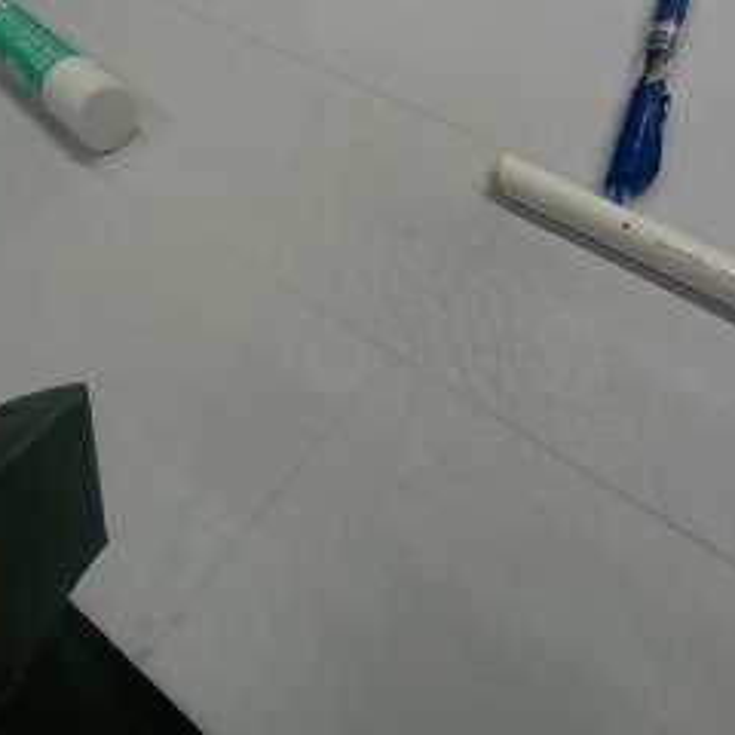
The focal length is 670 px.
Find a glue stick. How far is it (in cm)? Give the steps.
Pixel: (87, 102)
Edge pixels: (33, 87), (69, 45)
Size in the image = √((69 - 33)² + (87 - 45)²) = 55 px
Actual size ≈ 2.1 cm
Depth = focal length · actual size / size in the image = 670 · 2.1 / 55 = 25.6 cm
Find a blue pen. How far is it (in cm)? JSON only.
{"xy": [638, 148], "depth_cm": 22.4}
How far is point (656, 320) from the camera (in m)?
0.202
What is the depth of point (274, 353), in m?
0.207
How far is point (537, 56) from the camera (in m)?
0.262
